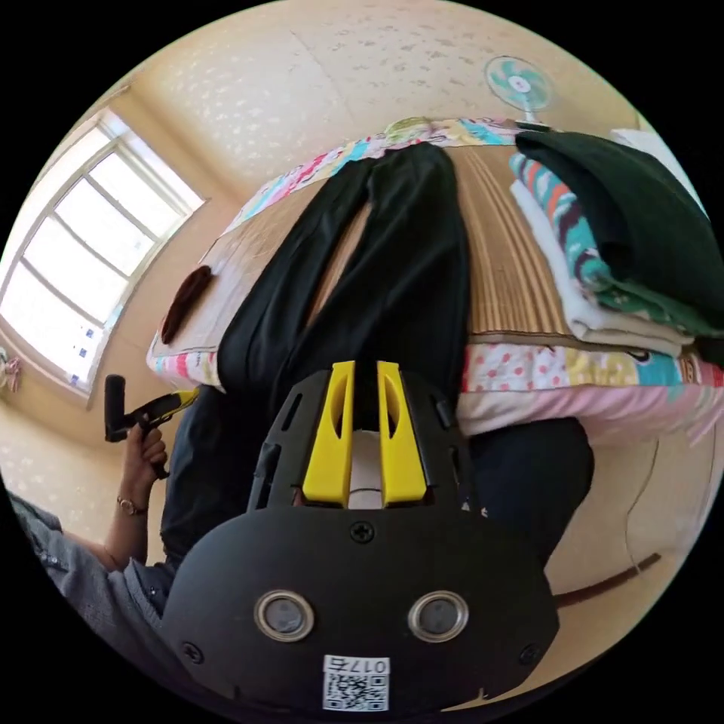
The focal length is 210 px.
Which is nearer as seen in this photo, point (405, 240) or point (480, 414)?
point (480, 414)

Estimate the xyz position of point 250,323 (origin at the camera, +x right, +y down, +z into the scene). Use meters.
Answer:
(-0.233, -0.095, 0.393)

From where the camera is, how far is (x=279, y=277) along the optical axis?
1.381ft

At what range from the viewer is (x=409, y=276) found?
28.0 centimetres

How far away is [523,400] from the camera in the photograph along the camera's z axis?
7.83 inches

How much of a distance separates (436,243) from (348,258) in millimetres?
155

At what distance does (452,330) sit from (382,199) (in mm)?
402

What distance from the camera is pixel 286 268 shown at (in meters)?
0.420

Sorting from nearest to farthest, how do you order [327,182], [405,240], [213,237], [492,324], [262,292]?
[492,324], [405,240], [262,292], [327,182], [213,237]

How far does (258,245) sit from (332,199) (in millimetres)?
299

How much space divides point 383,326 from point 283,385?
17.9 centimetres

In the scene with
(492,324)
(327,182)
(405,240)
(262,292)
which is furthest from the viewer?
(327,182)

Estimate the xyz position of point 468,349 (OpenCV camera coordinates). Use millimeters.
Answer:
(125, -25, 233)

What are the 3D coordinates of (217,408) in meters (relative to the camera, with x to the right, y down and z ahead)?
(-0.342, 0.089, 0.420)

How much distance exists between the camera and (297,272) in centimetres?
40.1

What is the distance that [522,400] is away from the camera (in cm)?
19.9

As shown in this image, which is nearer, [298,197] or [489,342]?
[489,342]

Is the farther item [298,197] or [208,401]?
[298,197]

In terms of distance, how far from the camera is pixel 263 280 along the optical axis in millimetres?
455

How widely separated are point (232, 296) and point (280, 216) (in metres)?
0.417

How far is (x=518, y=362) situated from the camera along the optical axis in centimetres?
20.4

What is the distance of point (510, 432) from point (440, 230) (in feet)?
1.091

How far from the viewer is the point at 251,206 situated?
1.033m
